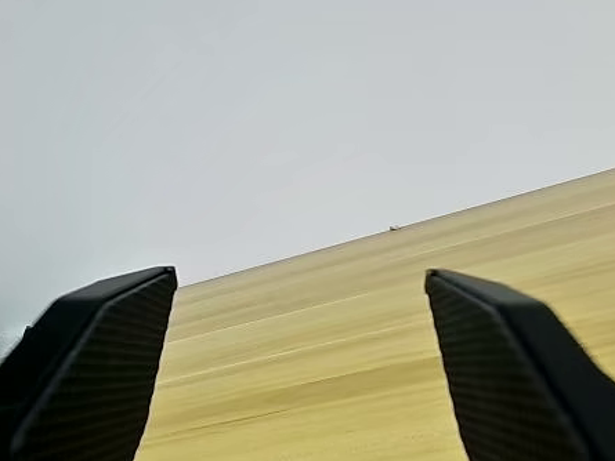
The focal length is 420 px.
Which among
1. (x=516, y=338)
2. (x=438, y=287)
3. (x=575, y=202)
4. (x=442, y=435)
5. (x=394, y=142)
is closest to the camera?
(x=516, y=338)

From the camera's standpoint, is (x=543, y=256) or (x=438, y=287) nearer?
(x=438, y=287)

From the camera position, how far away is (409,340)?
0.347 meters

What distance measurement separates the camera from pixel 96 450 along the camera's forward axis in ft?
0.210

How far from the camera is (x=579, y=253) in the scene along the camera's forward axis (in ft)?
1.409

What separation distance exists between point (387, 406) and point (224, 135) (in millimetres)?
629

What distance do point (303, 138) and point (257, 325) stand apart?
416 millimetres

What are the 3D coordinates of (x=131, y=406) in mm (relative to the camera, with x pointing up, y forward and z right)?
(-34, 78, -33)

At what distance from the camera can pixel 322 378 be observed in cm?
32.1

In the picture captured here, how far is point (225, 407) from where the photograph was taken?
1.031ft

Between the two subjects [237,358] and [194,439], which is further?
[237,358]

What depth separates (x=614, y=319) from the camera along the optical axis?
299 millimetres

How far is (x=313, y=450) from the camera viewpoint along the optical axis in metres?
0.244

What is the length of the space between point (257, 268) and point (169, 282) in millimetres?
640

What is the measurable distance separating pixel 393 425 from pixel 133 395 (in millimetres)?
208

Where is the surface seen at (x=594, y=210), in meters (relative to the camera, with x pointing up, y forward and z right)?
(0.025, 0.541, 0.355)

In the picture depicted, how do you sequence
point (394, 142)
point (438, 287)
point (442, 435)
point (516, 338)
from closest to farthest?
point (516, 338), point (438, 287), point (442, 435), point (394, 142)

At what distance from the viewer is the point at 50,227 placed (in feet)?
2.825

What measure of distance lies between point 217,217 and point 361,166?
11.67 inches

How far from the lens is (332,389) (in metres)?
0.302

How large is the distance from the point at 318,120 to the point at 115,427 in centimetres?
73.7

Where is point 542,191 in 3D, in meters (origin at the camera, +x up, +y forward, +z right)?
(0.065, 0.721, 0.389)

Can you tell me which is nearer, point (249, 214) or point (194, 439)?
point (194, 439)
